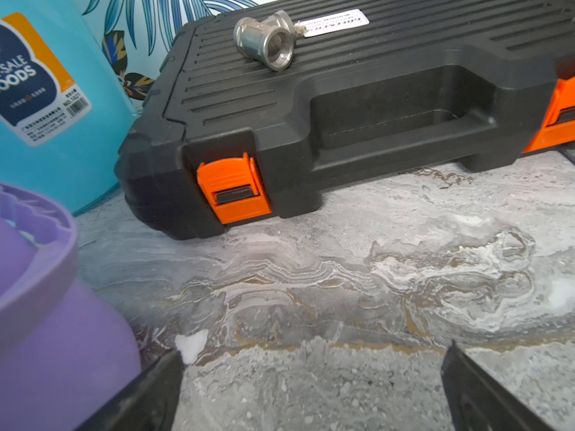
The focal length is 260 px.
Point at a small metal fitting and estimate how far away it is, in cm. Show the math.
Position in the image: (267, 39)
Edges: (240, 19), (294, 50)
Apparent span = sqrt((294 - 240)**2 + (50 - 19)**2) = 62 px
Actual span ~ 4.8 cm
Distance from the camera = focal length * actual span / apparent span = 260 * 4.8 / 62 = 20.1 cm
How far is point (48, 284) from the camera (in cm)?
9.0
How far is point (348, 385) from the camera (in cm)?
12.9
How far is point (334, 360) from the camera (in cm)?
13.7
